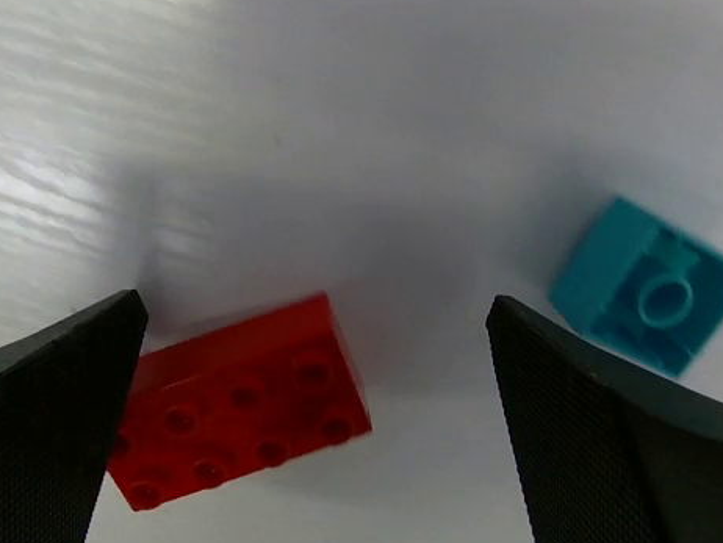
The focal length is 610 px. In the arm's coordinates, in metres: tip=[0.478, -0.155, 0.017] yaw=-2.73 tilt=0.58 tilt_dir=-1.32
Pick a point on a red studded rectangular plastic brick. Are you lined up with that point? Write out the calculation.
Red studded rectangular plastic brick: at (238, 423)
Where the gripper would land: (312, 303)
Offset right in the image ~ -0.018 m
Offset up in the image ~ -0.022 m
Image right, in the arm's axes = (cos(yaw), sin(yaw)) = (cos(-2.73), sin(-2.73)) = (-0.916, -0.400)
Image up, in the arm's axes = (-sin(yaw), cos(yaw)) = (0.400, -0.916)
Move = offset right * image right + offset up * image up = -0.018 * (-0.916, -0.400) + (-0.022) * (0.400, -0.916) = (0.008, 0.027) m
Target = tip + move = (0.478, -0.155) + (0.008, 0.027) = (0.486, -0.128) m
Length of the move = sqrt(0.008**2 + 0.027**2) = 0.028 m
Lined up (within 0.02 m)? 0.028 >= 0.02, so no
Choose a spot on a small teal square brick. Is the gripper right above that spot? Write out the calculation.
Small teal square brick: at (653, 285)
Where the gripper would land: (312, 303)
Offset right in the image ~ 0.075 m
Offset up in the image ~ 0.010 m
Image right, in the arm's axes = (cos(yaw), sin(yaw)) = (cos(-2.73), sin(-2.73)) = (-0.916, -0.400)
Image up, in the arm's axes = (-sin(yaw), cos(yaw)) = (0.400, -0.916)
Move = offset right * image right + offset up * image up = 0.075 * (-0.916, -0.400) + 0.010 * (0.400, -0.916) = (-0.065, -0.039) m
Target = tip + move = (0.478, -0.155) + (-0.065, -0.039) = (0.413, -0.194) m
Length of the move = sqrt((-0.065)**2 + (-0.039)**2) = 0.076 m
Lined up (within 0.02 m)? 0.076 >= 0.02, so no
